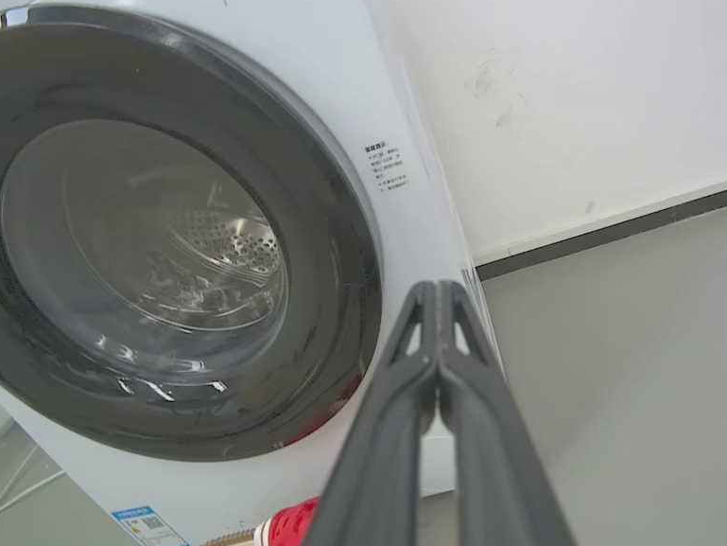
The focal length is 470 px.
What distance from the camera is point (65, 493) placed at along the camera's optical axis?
1109mm

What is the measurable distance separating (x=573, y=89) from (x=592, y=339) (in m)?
0.52

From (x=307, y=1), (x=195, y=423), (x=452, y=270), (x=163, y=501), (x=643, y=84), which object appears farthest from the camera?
(x=643, y=84)

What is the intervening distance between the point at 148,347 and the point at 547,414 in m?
0.59

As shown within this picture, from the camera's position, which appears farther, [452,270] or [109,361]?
[109,361]

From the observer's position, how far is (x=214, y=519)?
71.8 centimetres

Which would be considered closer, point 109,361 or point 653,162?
point 109,361

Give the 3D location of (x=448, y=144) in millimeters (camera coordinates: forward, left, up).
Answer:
(993, -182, 279)

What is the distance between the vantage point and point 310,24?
1.275 ft

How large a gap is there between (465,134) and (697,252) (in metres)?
0.56

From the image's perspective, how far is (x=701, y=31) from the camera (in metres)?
0.84

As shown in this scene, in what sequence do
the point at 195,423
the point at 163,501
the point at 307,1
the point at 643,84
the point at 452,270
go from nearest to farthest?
the point at 307,1, the point at 452,270, the point at 195,423, the point at 163,501, the point at 643,84

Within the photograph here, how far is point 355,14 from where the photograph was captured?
381 millimetres

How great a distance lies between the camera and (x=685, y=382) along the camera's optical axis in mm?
661

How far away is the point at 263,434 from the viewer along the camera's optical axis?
551 millimetres

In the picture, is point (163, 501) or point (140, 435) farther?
point (163, 501)

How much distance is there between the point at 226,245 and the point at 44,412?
0.29 metres

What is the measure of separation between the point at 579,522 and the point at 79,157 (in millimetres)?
706

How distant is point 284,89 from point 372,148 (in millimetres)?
89

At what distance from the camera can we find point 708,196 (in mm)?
984

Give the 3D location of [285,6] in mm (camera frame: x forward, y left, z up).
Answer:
(385, 63, 216)

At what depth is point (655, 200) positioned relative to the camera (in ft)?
3.30

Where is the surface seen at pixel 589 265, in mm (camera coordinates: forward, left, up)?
(1026, -521, 18)
